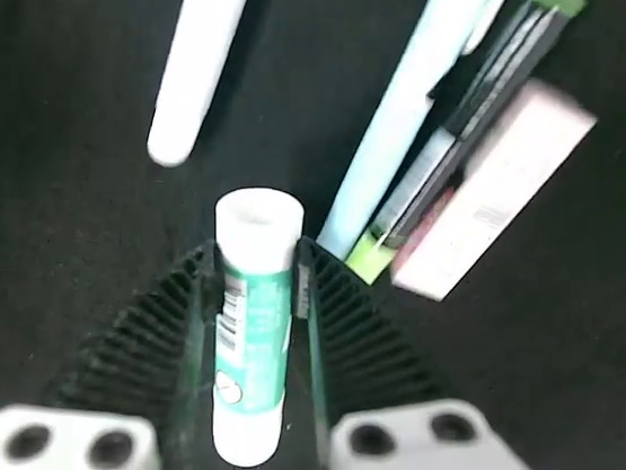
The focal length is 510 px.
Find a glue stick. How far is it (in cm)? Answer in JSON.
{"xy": [258, 220], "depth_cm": 12.4}
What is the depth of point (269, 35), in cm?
12.4
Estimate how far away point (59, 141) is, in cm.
14.7
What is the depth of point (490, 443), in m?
0.075
